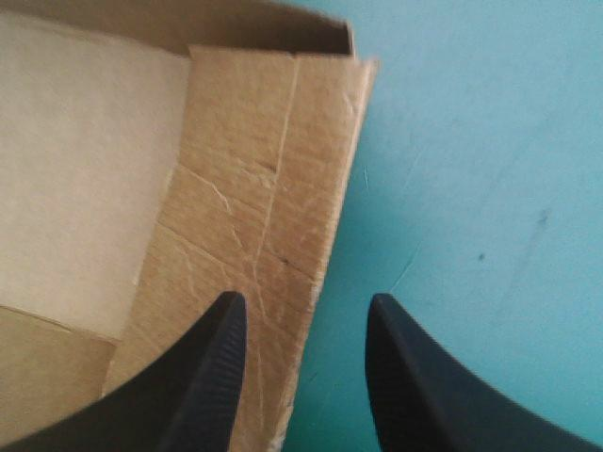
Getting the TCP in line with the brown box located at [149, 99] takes three inches left and one inch up.
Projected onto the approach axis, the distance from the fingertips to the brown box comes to six inches.
